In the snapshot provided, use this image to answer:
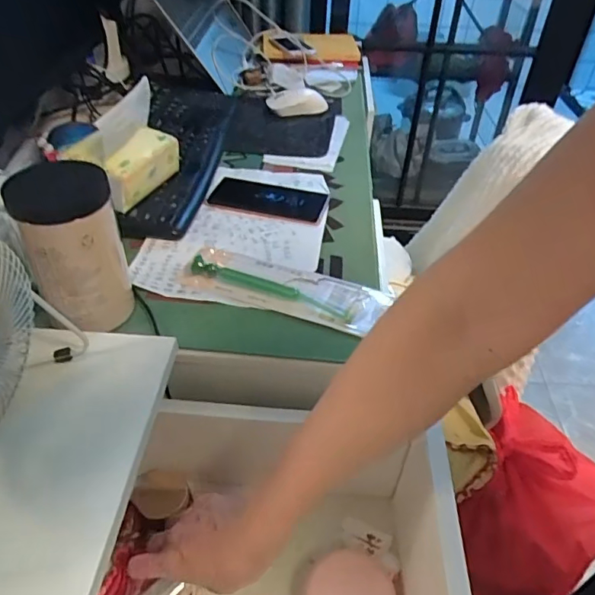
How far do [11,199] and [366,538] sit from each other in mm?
452

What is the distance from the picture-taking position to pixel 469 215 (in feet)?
2.477

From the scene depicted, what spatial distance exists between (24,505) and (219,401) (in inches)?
7.19

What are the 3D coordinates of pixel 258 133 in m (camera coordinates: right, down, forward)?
(-0.068, -0.284, 0.869)

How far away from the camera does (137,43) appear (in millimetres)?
1049

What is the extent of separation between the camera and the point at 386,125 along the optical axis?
205.8cm

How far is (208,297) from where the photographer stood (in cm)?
53.8

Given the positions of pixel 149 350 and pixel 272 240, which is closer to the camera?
pixel 149 350

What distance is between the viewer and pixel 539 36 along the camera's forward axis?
1474 mm

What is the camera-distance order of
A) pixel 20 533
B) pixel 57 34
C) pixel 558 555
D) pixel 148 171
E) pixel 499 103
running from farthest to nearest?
pixel 499 103 > pixel 57 34 > pixel 558 555 > pixel 148 171 > pixel 20 533

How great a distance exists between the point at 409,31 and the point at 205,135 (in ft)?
3.723

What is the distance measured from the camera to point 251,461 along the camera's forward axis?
0.528 metres

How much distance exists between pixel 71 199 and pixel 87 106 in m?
0.549

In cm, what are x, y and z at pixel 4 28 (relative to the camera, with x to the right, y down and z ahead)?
(-46.0, -42.3, 77.6)

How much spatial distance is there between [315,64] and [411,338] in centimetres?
96.0

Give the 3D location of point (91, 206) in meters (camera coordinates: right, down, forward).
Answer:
(-0.171, -0.076, 0.415)

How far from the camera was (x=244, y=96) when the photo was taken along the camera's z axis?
96.6cm

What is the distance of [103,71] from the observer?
2.970 feet

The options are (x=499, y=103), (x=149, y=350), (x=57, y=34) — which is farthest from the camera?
(x=499, y=103)

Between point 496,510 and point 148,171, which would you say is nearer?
point 148,171

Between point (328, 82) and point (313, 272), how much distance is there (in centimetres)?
63.4

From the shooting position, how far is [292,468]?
1.126ft

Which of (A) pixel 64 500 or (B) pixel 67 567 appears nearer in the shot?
(B) pixel 67 567
